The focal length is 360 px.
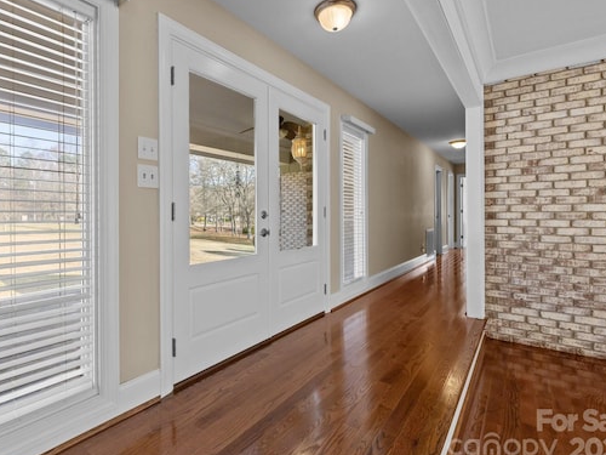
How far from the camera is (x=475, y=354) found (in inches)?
109

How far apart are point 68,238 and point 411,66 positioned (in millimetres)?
3188

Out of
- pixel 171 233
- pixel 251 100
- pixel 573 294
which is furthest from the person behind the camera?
pixel 573 294

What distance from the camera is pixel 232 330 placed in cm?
250

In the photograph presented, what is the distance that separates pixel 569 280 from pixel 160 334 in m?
3.22

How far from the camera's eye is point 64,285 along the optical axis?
5.20ft

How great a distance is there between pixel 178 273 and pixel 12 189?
0.94 meters

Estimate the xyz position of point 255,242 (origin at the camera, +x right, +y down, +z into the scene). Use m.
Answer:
(-0.37, 0.11, 2.73)

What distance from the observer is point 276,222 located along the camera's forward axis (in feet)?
9.64

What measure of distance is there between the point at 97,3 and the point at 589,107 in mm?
3529

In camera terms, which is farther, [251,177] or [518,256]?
[518,256]

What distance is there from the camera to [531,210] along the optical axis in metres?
3.31

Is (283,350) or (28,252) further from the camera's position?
(283,350)

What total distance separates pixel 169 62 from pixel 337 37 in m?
1.44

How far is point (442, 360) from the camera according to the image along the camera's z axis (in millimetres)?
2575

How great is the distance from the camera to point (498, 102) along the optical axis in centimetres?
342

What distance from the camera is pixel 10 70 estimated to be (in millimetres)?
1385

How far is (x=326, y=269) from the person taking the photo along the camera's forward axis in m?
3.67

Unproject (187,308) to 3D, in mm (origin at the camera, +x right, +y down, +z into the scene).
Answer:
(-711, 494, 2156)

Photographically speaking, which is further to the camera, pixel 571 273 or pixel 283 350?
pixel 571 273

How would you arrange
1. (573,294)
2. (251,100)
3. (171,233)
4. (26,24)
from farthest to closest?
(573,294)
(251,100)
(171,233)
(26,24)

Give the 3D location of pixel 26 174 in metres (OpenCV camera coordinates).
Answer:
(-1.18, -0.23, 1.44)

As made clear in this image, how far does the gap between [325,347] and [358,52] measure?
244 centimetres
